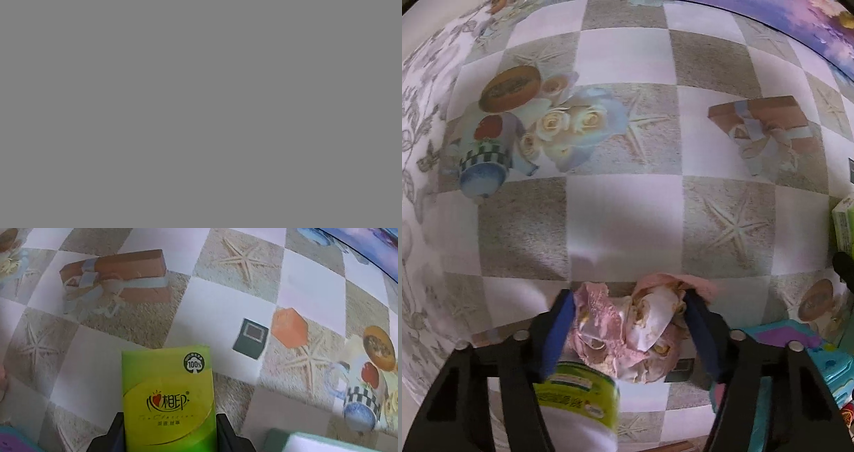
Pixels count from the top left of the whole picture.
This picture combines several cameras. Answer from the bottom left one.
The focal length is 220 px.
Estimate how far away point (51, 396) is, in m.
0.148
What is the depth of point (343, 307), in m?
0.141
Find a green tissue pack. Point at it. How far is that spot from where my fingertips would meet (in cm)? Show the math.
Where the fingertips would meet: at (170, 420), depth: about 12.9 cm
Green tissue pack: at (169, 408), depth: about 10.0 cm
Ahead = object depth - fingertip depth = 10.0 - 12.9 = -2.9 cm
Right of the fingertips: about -0.1 cm
Down from the fingertips: about -1.4 cm
Total distance = sqrt(ahead^2 + right^2 + down^2) = sqrt((-2.9)^2 + (-0.1)^2 + (-1.4)^2) = 3.2 cm
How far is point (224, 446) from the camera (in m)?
0.092
